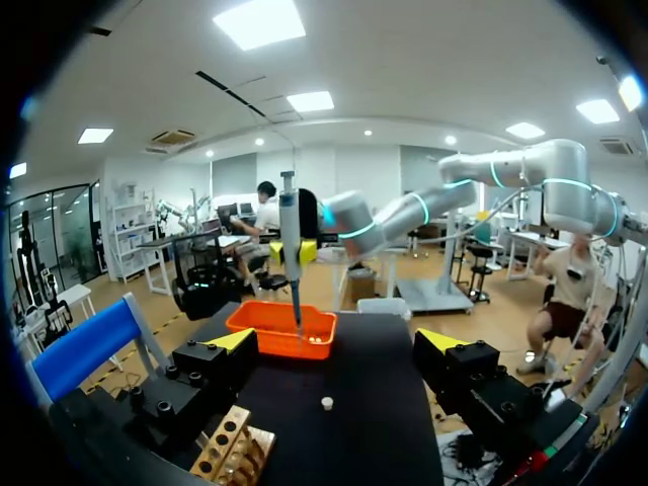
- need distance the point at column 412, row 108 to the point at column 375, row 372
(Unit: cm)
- 361.0 centimetres
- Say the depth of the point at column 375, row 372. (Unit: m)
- 0.459 metres
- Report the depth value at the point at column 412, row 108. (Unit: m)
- 2.705 metres
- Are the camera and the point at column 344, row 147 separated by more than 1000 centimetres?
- No
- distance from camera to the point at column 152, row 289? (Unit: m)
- 2.436 metres
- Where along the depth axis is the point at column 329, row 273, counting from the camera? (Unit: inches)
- 132.2 inches
